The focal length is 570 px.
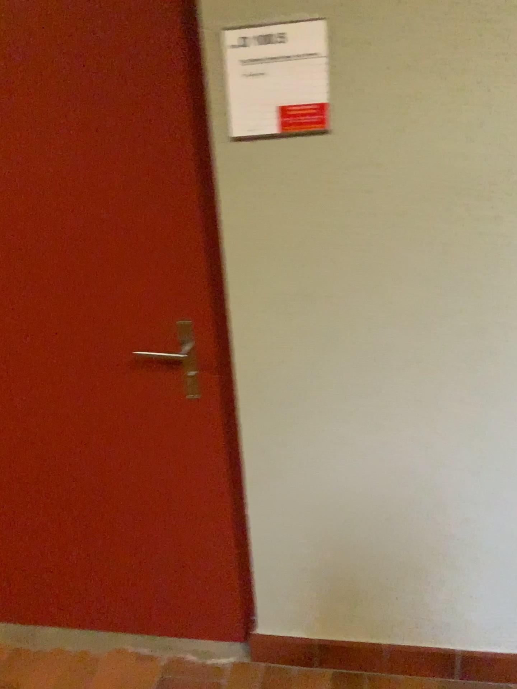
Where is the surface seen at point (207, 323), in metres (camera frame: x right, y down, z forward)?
(-0.13, -0.04, 1.45)

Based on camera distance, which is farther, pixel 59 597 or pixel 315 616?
pixel 59 597

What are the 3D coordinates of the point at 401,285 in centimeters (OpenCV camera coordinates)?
(33, -12, 129)

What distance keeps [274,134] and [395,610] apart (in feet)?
4.31

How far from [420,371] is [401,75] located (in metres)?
0.65

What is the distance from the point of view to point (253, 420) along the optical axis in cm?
151

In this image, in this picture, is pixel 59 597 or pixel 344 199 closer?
pixel 344 199

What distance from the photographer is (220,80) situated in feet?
4.08

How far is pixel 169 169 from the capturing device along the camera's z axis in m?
1.33

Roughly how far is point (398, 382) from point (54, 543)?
1209 millimetres

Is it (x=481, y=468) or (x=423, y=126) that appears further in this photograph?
(x=481, y=468)

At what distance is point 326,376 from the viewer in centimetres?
140

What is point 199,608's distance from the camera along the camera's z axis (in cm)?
180

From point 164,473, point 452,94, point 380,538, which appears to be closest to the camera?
point 452,94

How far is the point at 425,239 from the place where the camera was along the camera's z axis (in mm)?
1250

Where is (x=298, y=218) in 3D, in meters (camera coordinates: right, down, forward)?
(0.09, -0.27, 1.28)

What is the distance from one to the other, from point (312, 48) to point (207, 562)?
141 cm

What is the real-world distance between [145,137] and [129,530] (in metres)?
1.13

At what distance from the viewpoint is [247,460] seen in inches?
61.5

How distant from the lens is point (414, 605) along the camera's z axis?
1593 millimetres

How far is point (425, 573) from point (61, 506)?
1.08m

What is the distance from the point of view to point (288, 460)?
1.51 meters

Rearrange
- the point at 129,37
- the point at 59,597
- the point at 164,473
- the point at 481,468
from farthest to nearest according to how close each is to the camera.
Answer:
the point at 59,597
the point at 164,473
the point at 481,468
the point at 129,37
